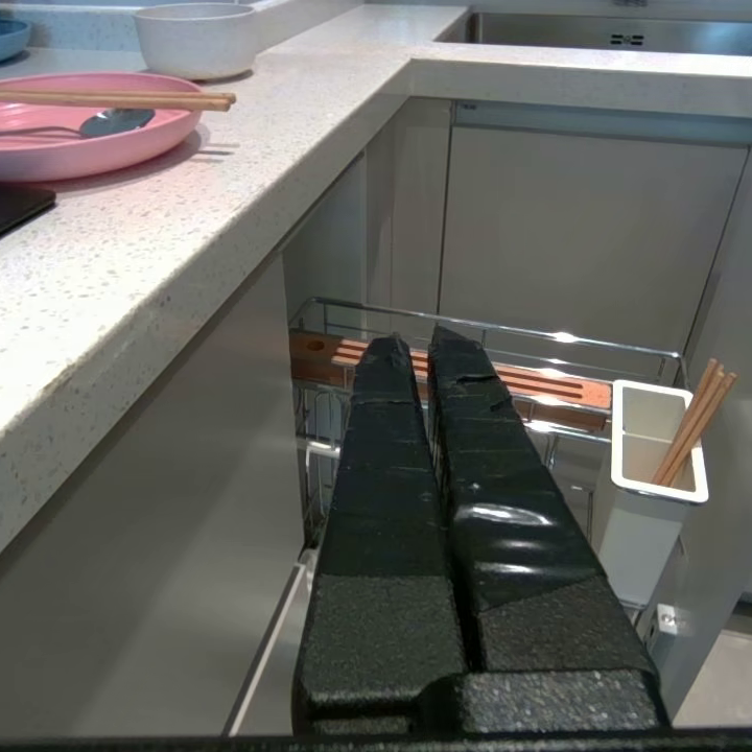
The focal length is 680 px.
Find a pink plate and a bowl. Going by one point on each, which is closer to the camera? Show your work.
Pink plate: at (19, 158), depth ≈ 37.1 cm
Bowl: at (195, 34), depth ≈ 58.9 cm
Comparison: 37.1 < 58.9
Answer: pink plate
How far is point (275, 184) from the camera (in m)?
0.40
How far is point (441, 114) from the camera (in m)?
0.74
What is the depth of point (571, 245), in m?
0.79
